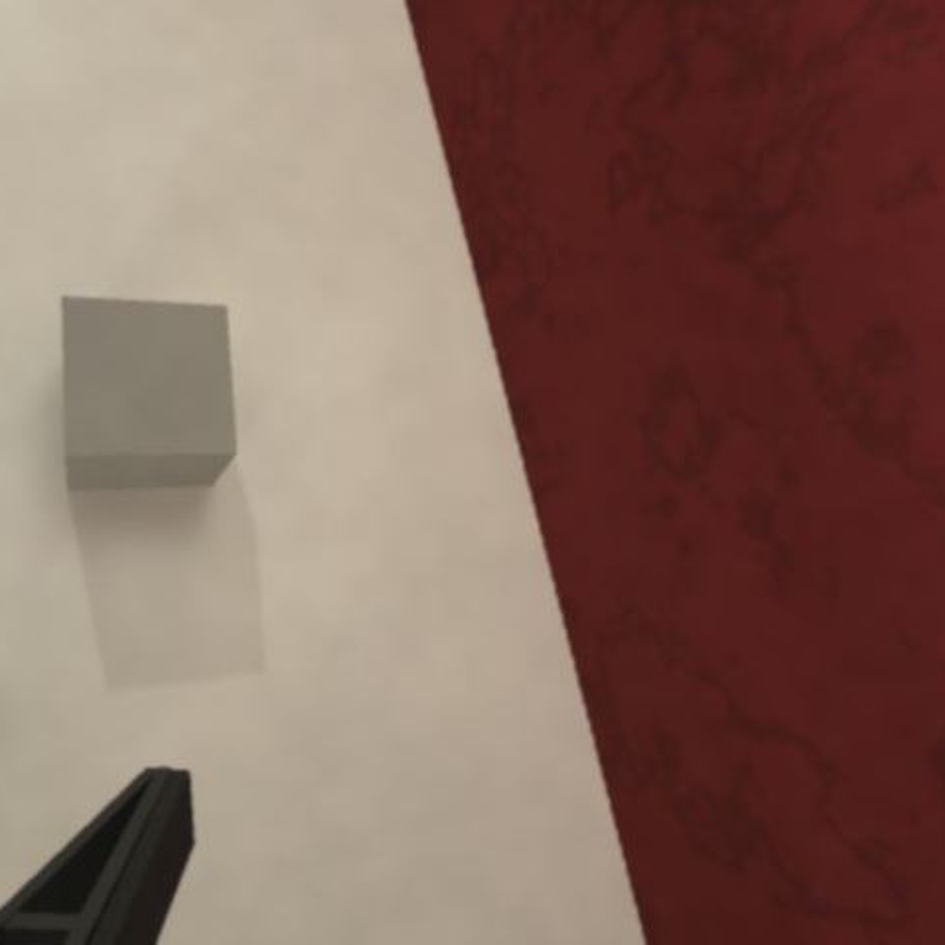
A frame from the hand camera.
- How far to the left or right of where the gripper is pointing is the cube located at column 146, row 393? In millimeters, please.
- left 110 millimeters
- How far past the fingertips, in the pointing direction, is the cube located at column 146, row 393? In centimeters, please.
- 17 centimeters
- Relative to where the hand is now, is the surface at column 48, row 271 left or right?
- left
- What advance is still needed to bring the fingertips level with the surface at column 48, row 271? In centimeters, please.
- 24 centimeters
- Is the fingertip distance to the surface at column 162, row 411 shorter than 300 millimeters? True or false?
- true
